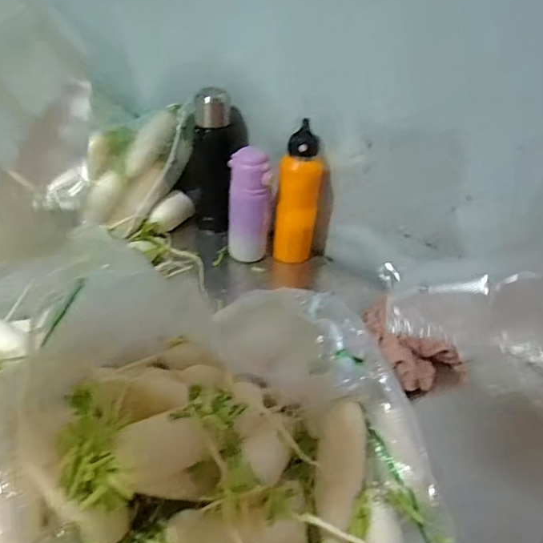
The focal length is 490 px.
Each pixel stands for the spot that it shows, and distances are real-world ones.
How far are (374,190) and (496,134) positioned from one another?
0.23 m

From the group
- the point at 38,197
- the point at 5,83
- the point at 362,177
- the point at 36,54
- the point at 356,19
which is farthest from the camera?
the point at 362,177

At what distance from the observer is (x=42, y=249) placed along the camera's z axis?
0.74 m

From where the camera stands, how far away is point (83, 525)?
51.8 cm

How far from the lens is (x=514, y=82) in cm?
60.4

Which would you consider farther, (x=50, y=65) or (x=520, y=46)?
(x=520, y=46)

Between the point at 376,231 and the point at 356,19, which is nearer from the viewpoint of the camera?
the point at 356,19

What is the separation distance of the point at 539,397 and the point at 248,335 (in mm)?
428

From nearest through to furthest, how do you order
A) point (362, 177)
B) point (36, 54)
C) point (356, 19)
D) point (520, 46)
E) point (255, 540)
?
1. point (36, 54)
2. point (255, 540)
3. point (520, 46)
4. point (356, 19)
5. point (362, 177)

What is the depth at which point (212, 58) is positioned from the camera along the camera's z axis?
0.89 m

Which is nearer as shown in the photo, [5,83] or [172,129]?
[5,83]

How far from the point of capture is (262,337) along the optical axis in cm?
63.8

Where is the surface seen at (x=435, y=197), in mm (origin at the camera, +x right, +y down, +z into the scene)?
(267, -121, 797)

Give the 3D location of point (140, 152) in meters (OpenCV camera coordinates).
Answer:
(-0.248, -0.225, 0.923)

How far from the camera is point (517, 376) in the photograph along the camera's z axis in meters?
0.71

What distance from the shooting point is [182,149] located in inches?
38.23

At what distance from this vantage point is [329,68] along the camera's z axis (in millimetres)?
806

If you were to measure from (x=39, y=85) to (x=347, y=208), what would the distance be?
66.8 centimetres

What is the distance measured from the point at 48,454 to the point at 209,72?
27.68 inches

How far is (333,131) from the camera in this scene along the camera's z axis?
84.3 cm

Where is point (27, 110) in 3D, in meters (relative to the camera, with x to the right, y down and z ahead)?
(-0.145, -0.096, 0.290)

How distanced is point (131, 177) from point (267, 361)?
1.591 feet

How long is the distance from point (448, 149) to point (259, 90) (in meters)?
0.35
